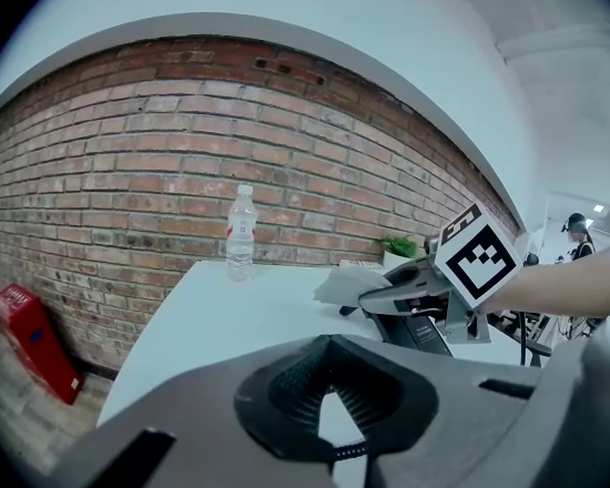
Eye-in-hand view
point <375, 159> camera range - 543 millimetres
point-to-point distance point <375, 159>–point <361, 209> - 194 millimetres
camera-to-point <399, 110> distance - 508 millimetres
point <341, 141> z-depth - 499 millimetres
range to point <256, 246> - 522 millimetres
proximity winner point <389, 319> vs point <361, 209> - Point <389, 319>
